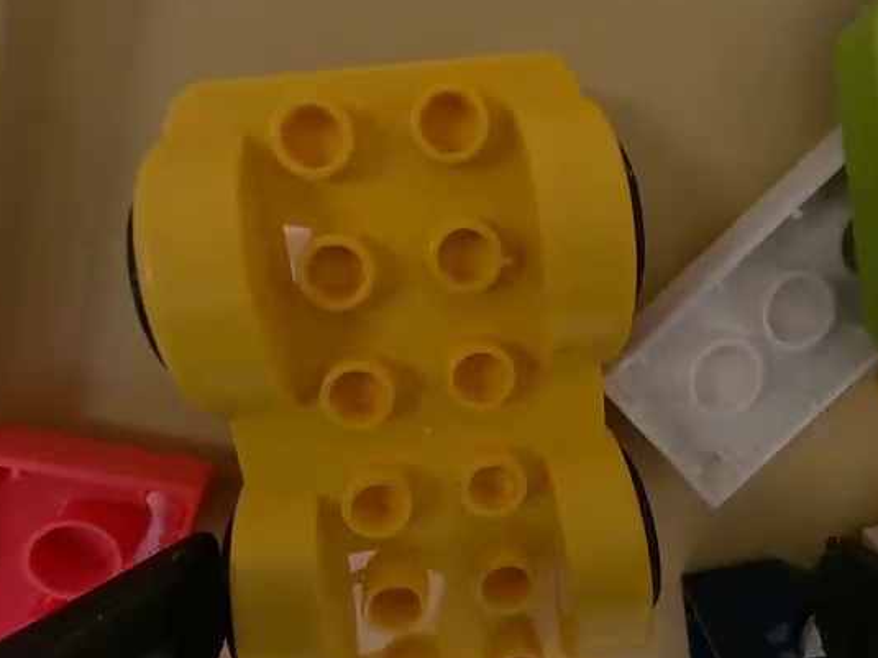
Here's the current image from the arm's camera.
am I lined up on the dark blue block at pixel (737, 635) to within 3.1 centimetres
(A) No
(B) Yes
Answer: (A)
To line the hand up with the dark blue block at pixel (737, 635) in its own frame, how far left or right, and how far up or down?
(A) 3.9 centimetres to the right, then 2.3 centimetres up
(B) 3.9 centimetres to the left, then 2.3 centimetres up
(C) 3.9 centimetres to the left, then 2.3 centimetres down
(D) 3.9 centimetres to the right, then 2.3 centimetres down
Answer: (D)
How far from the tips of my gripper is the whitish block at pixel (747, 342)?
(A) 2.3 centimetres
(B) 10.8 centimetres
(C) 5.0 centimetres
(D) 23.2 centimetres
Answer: (C)
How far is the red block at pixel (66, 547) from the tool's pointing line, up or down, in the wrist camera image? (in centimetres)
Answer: 0.6 centimetres up.
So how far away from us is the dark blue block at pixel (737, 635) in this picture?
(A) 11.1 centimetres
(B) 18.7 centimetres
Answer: (A)
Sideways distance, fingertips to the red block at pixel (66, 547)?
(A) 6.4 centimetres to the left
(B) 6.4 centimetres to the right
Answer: (A)
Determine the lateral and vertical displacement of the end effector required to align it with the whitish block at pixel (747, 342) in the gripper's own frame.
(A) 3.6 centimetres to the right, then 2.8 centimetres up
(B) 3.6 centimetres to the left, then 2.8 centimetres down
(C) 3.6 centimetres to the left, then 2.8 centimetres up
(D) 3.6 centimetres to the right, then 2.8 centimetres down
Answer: (A)
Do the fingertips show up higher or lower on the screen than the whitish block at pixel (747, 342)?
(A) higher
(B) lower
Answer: (B)
